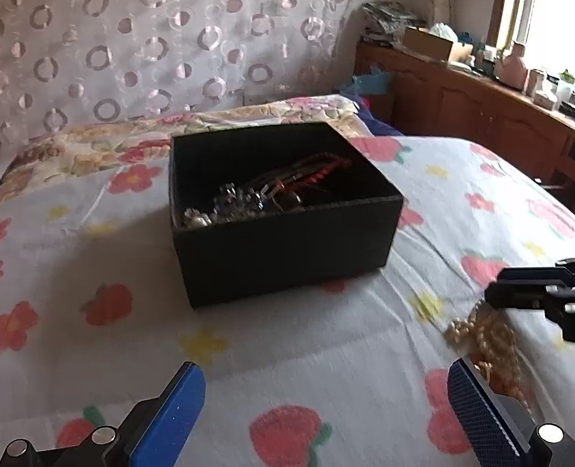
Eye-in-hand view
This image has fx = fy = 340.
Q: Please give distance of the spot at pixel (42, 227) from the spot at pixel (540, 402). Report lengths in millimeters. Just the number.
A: 396
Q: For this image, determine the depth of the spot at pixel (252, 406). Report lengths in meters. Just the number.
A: 0.144
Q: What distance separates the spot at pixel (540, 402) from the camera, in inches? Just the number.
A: 5.3
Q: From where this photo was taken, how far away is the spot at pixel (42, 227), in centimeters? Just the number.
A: 25.3
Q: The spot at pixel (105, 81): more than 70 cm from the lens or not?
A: yes
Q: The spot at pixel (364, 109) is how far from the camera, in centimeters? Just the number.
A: 133.7
